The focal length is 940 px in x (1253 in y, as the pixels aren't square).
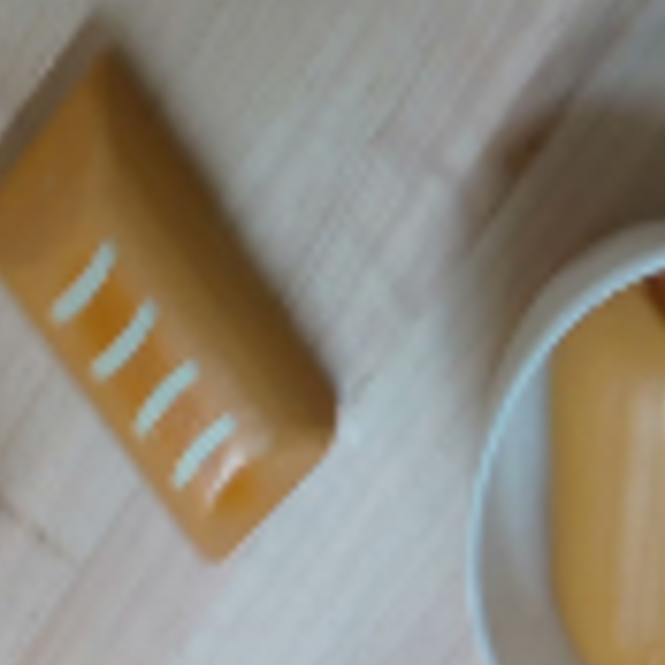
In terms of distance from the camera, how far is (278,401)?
24.7 cm

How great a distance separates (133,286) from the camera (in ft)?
0.768

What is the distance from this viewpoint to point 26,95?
9.88 inches

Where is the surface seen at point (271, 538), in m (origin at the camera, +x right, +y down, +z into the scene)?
(-0.018, 0.046, 0.284)

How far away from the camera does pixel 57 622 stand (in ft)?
0.968

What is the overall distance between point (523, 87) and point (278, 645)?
0.146 meters

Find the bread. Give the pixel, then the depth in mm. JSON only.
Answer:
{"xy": [156, 301], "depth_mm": 235}

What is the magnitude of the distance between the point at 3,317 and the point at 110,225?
0.055 metres

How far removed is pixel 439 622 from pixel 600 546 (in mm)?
67

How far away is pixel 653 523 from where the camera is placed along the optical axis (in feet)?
0.748

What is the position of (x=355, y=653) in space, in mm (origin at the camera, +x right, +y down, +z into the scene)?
(7, 74, 292)

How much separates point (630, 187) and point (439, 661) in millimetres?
122

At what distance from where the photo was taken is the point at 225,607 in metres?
0.292

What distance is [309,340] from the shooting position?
10.33 inches

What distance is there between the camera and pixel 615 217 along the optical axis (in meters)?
0.248
